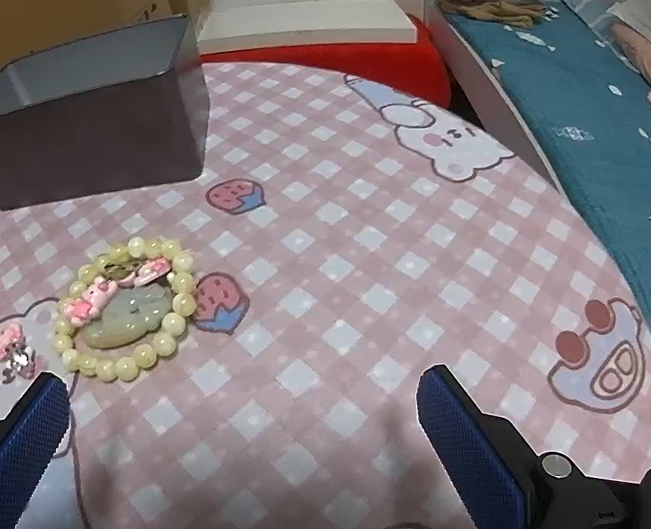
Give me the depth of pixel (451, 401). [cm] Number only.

10.0

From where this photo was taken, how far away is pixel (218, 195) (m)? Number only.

0.228

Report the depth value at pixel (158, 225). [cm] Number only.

21.5

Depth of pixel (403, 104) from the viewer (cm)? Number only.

28.2

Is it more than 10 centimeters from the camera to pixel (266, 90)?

Yes.

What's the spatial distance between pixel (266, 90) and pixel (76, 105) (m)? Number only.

0.147

